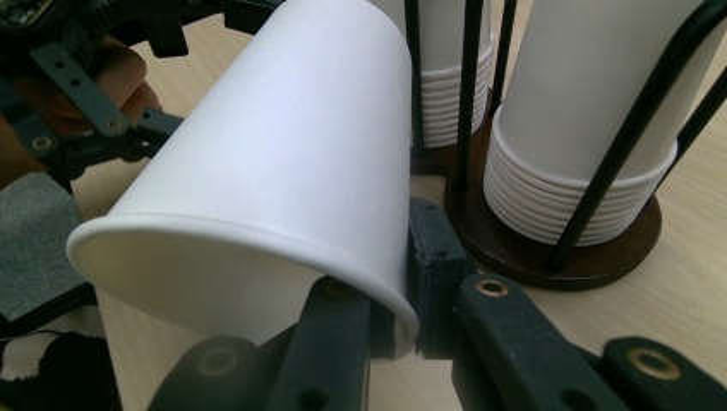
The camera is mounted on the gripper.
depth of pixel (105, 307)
Approximately 20.5 cm
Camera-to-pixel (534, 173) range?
Approximately 15.9 cm
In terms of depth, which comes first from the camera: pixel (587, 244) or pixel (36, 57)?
Pixel (36, 57)
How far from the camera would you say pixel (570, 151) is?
Approximately 14.4 cm
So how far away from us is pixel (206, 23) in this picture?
Approximately 45.1 cm
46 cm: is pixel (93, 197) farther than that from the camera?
Nope
